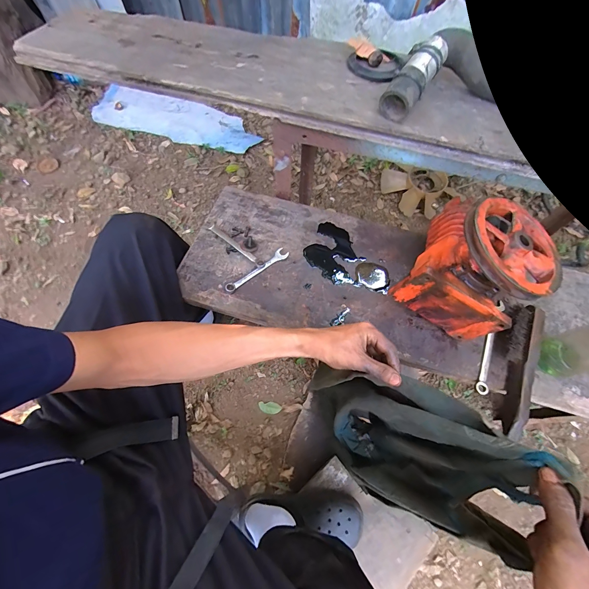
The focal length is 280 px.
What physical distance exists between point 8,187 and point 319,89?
4.352 feet

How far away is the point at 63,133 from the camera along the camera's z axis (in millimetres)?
1221

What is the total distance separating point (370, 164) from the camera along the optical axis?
130.0 centimetres

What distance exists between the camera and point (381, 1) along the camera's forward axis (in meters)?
1.12

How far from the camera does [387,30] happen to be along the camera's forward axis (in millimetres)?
1159

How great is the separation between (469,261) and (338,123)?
30.1cm

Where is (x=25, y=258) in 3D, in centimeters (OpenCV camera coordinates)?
(-94.5, -12.7, 98.1)

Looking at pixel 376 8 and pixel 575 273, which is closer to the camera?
pixel 575 273

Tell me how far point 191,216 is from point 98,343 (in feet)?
3.20

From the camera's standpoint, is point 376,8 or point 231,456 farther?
point 376,8

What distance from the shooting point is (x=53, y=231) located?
41.68 inches

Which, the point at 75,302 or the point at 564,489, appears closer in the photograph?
the point at 564,489

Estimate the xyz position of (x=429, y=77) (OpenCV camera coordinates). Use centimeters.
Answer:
(20.5, -32.9, 42.5)

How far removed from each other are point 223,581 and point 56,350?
31.9 cm

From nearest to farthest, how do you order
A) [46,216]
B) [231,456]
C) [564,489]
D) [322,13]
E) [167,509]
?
1. [564,489]
2. [167,509]
3. [231,456]
4. [46,216]
5. [322,13]

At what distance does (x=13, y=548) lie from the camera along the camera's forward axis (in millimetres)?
196

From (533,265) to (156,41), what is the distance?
0.77m

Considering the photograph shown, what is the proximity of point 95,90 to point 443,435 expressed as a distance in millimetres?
1789

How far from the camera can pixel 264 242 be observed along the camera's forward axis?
0.57 metres

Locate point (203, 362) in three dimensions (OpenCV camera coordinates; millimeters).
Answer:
(-113, 84, 346)

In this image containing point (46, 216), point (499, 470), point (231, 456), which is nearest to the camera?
point (499, 470)

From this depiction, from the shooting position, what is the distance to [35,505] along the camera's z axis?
218 mm

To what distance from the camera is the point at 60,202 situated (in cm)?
113.1
